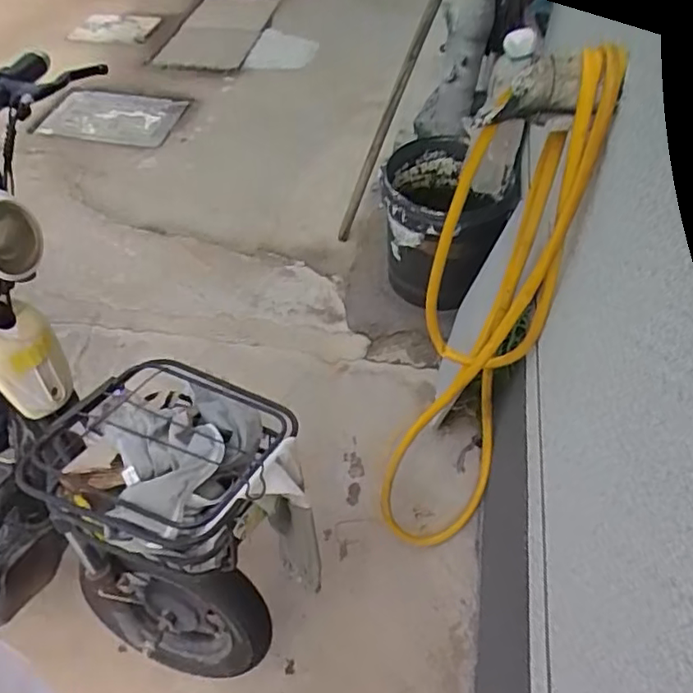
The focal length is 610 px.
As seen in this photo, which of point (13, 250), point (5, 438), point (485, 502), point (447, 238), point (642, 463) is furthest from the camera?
point (485, 502)

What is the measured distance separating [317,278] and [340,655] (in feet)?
3.738

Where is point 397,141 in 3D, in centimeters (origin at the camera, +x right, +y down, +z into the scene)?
(17.0, -67.7, 202.6)

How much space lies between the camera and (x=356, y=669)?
48.97 inches

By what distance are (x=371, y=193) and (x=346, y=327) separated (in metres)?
0.482

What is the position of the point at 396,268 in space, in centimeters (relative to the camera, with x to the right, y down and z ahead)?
(14.3, -22.4, 176.7)

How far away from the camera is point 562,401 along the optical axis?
0.922 metres

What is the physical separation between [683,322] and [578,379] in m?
0.317

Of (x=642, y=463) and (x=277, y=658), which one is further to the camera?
(x=277, y=658)

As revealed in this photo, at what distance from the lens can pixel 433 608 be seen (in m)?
1.325

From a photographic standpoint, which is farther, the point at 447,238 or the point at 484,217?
the point at 484,217

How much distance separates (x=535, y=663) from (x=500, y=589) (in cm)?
50.3

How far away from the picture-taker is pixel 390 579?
4.508 ft

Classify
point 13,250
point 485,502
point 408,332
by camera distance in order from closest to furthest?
point 13,250 → point 485,502 → point 408,332

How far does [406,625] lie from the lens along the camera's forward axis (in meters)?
1.306

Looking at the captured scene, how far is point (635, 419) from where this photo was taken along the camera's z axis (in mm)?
613

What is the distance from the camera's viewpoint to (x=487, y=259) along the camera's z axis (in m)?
1.558

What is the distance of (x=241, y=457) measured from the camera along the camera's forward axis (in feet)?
2.856

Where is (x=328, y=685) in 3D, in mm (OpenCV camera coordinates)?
(-35, 677, 1224)

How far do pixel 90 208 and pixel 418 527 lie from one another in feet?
5.505

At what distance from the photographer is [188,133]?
8.514ft

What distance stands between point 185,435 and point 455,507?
0.830m

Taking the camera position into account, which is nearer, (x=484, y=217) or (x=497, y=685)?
(x=497, y=685)
